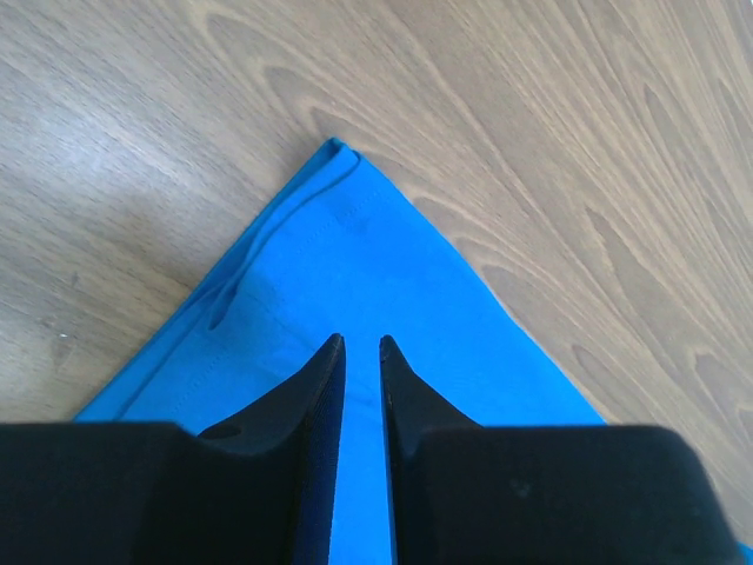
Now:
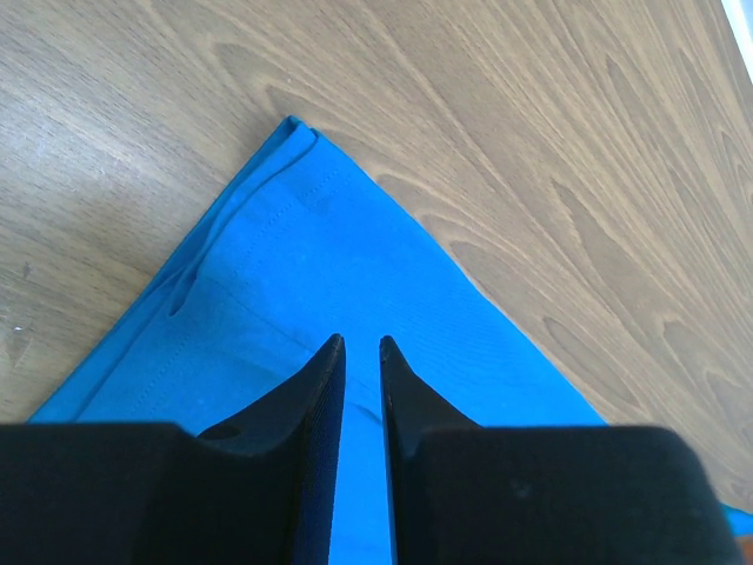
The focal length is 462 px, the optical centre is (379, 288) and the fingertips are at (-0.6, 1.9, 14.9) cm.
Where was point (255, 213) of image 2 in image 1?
[294, 231]
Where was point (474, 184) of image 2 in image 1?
[508, 209]
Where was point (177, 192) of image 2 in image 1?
[220, 208]
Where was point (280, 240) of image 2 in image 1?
[317, 259]
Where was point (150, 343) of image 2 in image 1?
[187, 354]
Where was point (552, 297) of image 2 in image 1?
[582, 325]
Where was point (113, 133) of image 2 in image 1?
[164, 150]
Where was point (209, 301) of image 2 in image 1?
[248, 317]
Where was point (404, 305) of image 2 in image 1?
[433, 326]
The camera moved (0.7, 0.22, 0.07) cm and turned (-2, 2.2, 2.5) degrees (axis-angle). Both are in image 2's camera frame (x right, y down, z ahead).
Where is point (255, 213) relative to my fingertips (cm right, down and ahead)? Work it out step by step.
Match in image 1: (294, 231)
Lens distortion: small
Corrected for the turn = (294, 231) rotated by (2, -2.2, -2.5) degrees = (272, 218)
Shift in x = 272 - 255 = 17 px
Pixels from centre = 272 - 379 = -107 px
Depth = (focal length * move right - pixels from centre * move ahead) / shift = (462 * 0.7 - (-107) * 0.07) / 17 = (323.4 - (-7.49)) / 17 = 330.89 / 17 = 19.5 cm
Right of the camera = (x - centre x) * depth / focal length = (255 - 379) * 19.5 / 462 = -5.2 cm
Down from the camera = (y - centre y) * depth / focal length = (213 - 288) * 19.5 / 462 = -3.2 cm
Offset = (right, down, depth) - fingertips = (-5.2, -3.2, 19.5) - (-0.6, 1.9, 14.9) = (-4.6, -5.1, 4.6) cm
Between the fingers? no
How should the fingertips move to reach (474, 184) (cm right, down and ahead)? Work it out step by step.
Match in image 1: (508, 209)
Lens distortion: small
Corrected for the turn = (508, 209) rotated by (2, -2.2, -2.5) degrees = (486, 188)
Shift in x = 486 - 474 = 12 px
Pixels from centre = 486 - 379 = 107 px
Depth = (focal length * move right - pixels from centre * move ahead) / shift = (462 * 0.7 - 107 * 0.07) / 12 = (323.4 - 7.49) / 12 = 315.91 / 12 = 26.3 cm
Right of the camera = (x - centre x) * depth / focal length = (474 - 379) * 26.3 / 462 = 5.4 cm
Down from the camera = (y - centre y) * depth / focal length = (184 - 288) * 26.3 / 462 = -5.9 cm
Offset = (right, down, depth) - fingertips = (5.4, -5.9, 26.3) - (-0.6, 1.9, 14.9) = (6.0, -7.8, 11.4) cm
Between the fingers? no
